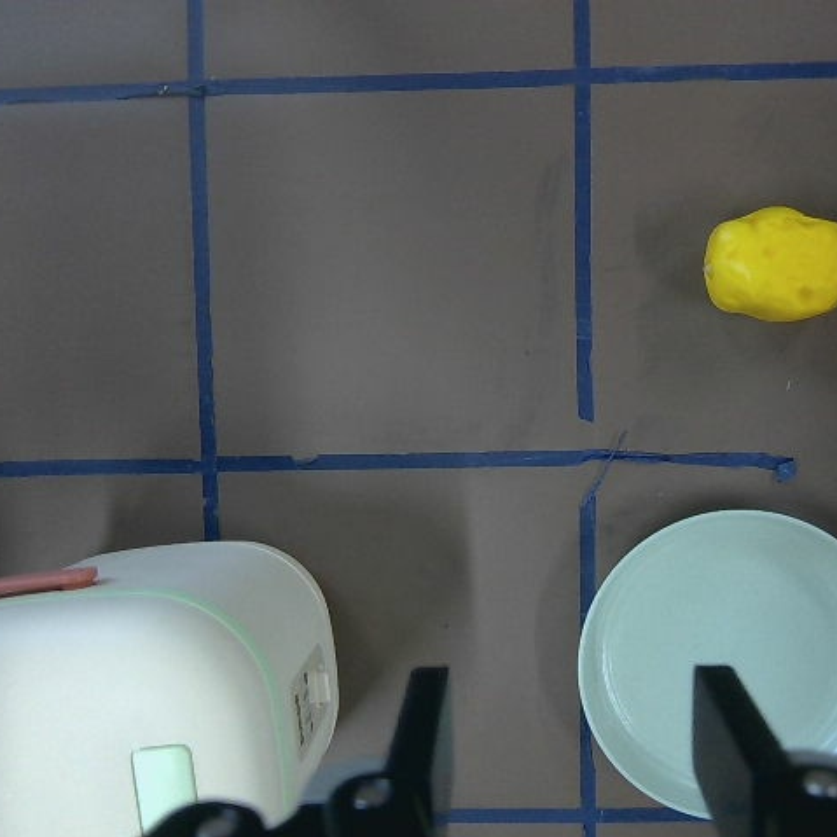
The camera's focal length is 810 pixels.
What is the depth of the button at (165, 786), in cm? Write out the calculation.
Actual size ~ 2.6 cm
Endpoints: (135, 792), (195, 782)
Size in pixels = sqrt((195 - 135)**2 + (792 - 782)**2) = 61 px
Depth = focal length * actual size / size in pixels = 810 * 2.6 / 61 = 34.5 cm
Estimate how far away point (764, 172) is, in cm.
51.0
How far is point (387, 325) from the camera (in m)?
0.52
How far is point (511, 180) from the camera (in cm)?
51.4
